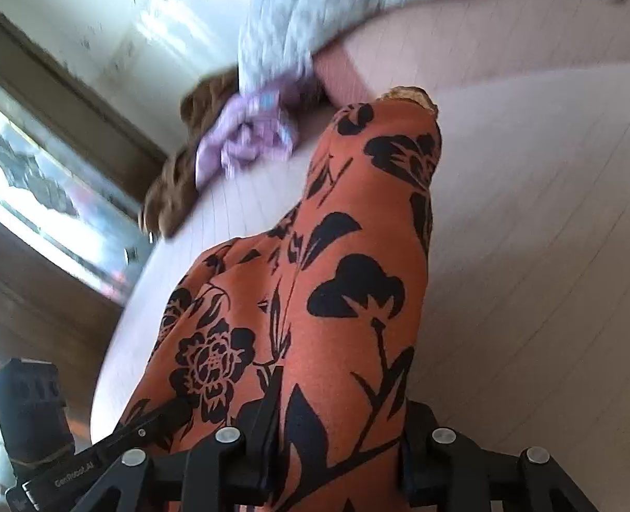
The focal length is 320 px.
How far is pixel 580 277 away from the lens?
0.161 metres

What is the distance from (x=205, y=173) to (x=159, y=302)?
0.299m

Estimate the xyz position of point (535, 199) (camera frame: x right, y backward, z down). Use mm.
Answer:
(181, -218, -51)

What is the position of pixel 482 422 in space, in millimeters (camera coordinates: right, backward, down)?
(99, -152, 97)

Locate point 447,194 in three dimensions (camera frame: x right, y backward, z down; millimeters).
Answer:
(125, -284, -61)

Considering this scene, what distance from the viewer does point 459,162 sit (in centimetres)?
29.8

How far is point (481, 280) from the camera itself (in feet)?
0.697

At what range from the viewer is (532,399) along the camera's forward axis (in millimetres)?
141

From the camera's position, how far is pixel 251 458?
6.8 centimetres

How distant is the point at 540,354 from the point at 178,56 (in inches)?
47.00

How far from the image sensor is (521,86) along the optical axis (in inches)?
12.23

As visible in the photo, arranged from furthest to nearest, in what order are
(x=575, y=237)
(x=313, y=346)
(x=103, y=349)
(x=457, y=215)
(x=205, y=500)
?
1. (x=103, y=349)
2. (x=457, y=215)
3. (x=575, y=237)
4. (x=313, y=346)
5. (x=205, y=500)

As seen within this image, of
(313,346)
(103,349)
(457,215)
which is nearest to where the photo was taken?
(313,346)

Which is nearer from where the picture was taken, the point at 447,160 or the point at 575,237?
the point at 575,237

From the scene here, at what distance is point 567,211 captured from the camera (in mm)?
191

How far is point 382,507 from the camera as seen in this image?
0.061 m

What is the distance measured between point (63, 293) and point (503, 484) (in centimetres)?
120.3

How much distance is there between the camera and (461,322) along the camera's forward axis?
0.668ft

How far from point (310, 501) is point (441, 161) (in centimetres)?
33.2

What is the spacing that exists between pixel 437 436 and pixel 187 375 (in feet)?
0.520

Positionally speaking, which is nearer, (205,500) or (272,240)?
(205,500)

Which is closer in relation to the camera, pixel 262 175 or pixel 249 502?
pixel 249 502

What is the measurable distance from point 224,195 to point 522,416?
2.031 ft
